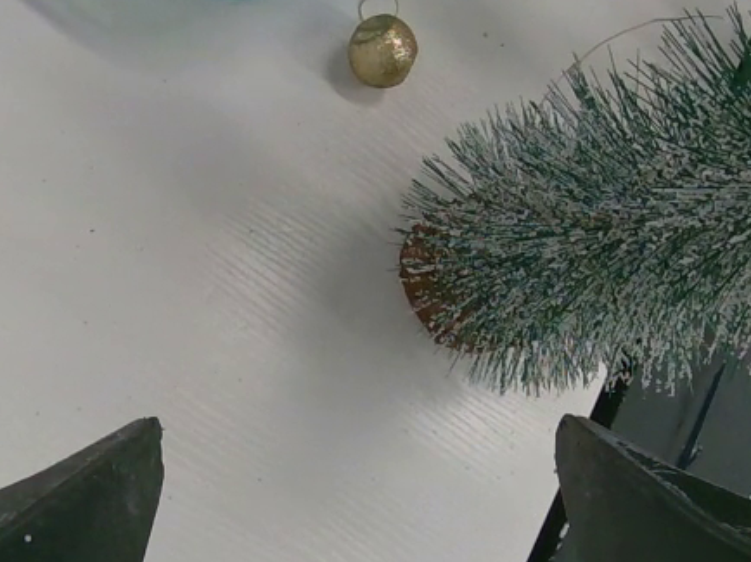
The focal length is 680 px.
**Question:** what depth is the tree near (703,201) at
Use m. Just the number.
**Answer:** 0.201

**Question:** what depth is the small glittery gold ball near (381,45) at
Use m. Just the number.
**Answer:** 0.353

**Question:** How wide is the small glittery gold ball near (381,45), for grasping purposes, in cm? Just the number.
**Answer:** 3.4

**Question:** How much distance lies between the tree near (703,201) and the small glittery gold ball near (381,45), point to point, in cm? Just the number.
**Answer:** 21.3

